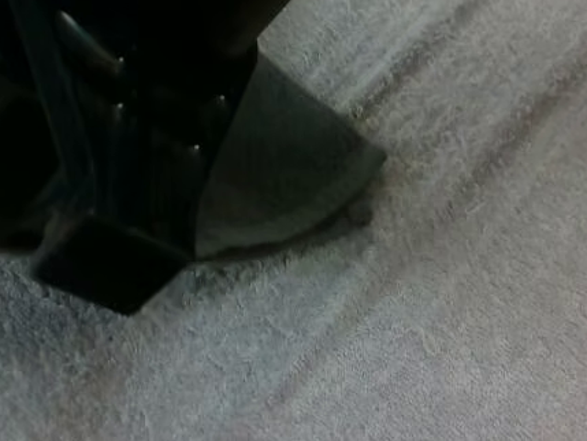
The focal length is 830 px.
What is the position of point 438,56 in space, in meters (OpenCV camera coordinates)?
(0.076, -0.086, 0.446)

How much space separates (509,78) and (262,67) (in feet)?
0.425

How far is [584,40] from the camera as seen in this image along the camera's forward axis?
0.455 meters

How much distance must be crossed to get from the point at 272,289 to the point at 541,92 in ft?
0.583

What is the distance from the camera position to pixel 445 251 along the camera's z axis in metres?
0.401

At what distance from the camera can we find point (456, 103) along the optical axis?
1.426ft

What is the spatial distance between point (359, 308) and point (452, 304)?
44 mm

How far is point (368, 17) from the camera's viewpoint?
45.4 cm

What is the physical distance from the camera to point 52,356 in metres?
0.370

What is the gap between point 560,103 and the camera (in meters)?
0.438

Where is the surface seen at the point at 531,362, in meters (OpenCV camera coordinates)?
(0.109, 0.065, 0.381)

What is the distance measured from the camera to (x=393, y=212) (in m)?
0.408

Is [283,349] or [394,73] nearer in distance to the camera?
[283,349]

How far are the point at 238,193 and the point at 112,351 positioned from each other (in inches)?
3.80

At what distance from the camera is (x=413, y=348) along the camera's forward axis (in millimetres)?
381

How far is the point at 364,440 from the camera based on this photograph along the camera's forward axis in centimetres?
36.3

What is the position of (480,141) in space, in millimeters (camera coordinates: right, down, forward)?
(95, -40, 426)

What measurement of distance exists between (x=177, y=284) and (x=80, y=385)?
0.205ft

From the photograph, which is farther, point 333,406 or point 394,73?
point 394,73

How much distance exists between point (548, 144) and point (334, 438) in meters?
0.186

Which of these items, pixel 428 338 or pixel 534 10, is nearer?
pixel 428 338
